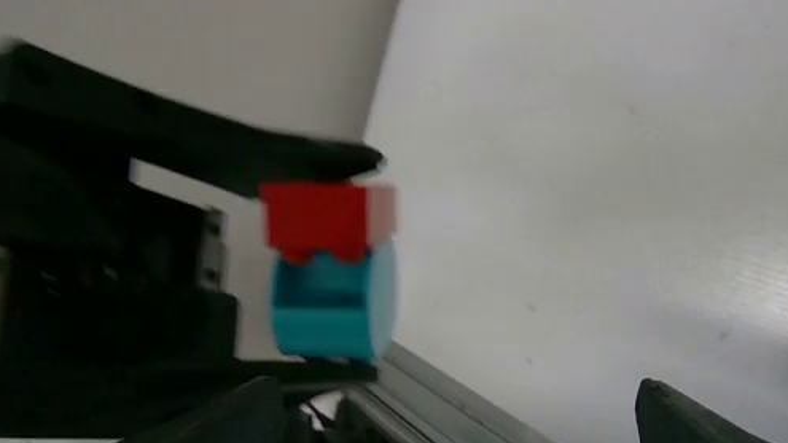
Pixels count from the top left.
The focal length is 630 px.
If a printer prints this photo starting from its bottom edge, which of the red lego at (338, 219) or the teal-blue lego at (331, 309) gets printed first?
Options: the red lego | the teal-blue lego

the teal-blue lego

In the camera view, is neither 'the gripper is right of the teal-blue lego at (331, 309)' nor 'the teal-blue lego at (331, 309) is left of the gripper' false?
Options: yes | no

yes

